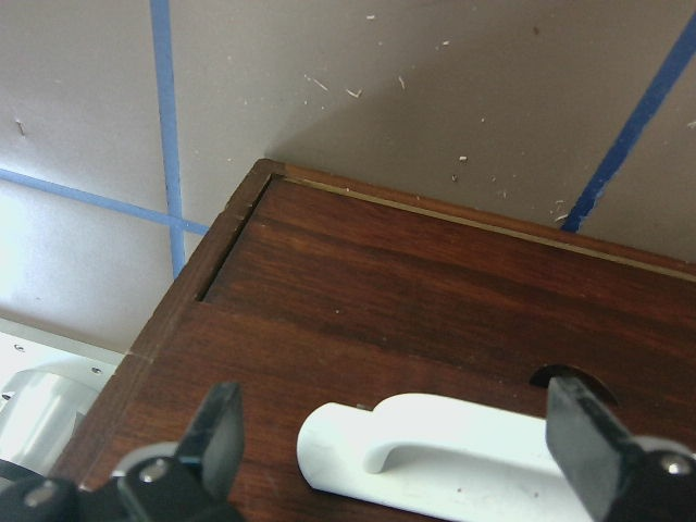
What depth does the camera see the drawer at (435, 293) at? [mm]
240
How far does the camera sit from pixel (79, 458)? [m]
0.162
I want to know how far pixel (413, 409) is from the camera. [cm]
16.6
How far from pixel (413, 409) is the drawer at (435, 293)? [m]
0.084
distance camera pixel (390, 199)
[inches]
11.3
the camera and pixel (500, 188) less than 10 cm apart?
no
